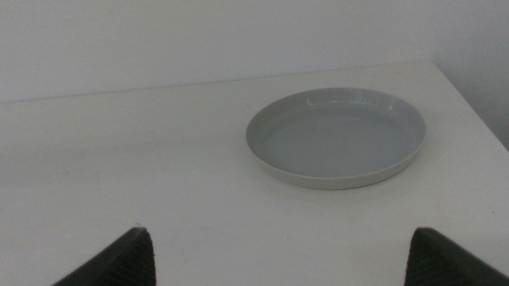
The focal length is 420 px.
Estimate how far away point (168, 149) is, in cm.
47.6
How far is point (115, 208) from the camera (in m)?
0.40
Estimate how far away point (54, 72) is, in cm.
63.7
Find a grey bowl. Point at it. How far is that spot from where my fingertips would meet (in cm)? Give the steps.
Where the fingertips would meet: pixel (281, 258), depth: about 11.9 cm
Grey bowl: pixel (336, 135), depth: about 45.6 cm
Forward = object depth - fingertip depth = 45.6 - 11.9 = 33.7 cm
Right of the fingertips: about 7.9 cm
Down from the fingertips: about -4.5 cm
Total distance = sqrt(forward^2 + right^2 + down^2) = sqrt(33.7^2 + 7.9^2 + (-4.5)^2) = 34.9 cm
